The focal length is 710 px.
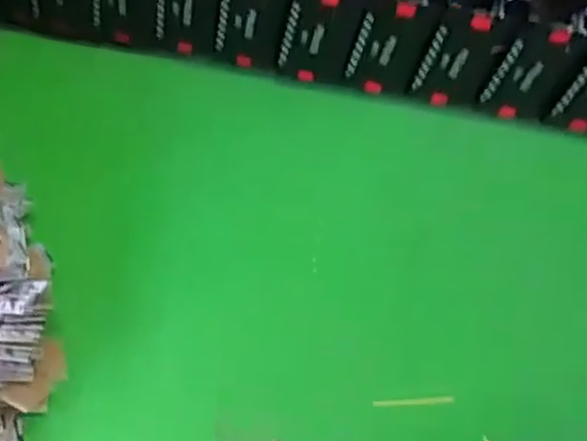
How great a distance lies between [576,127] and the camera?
675 mm

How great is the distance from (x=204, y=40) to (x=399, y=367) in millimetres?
326

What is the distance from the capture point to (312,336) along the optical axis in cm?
50.3

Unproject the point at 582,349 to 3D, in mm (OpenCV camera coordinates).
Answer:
(195, 92, 552)

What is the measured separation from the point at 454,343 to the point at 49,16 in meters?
0.44

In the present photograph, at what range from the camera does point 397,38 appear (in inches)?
24.09

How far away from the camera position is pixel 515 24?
597 millimetres

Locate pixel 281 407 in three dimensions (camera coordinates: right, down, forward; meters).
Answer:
(-0.010, 0.119, 0.457)

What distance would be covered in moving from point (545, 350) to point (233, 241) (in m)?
0.23

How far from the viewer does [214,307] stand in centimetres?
49.8

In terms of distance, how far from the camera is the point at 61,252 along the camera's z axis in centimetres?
49.4

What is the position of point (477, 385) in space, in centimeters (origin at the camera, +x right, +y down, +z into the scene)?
(11.7, 11.1, 50.8)

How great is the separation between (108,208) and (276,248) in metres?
0.13

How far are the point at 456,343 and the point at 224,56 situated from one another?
1.038ft

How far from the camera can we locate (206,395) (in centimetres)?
45.2

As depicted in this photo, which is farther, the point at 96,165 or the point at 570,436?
the point at 96,165

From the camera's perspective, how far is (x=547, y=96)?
65.4 centimetres

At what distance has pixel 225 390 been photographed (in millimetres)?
457

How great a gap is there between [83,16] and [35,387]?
35.4cm
